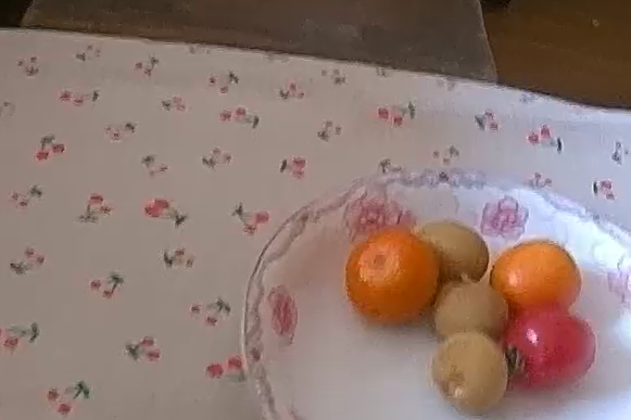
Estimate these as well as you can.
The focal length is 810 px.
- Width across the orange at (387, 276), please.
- 0.034 m
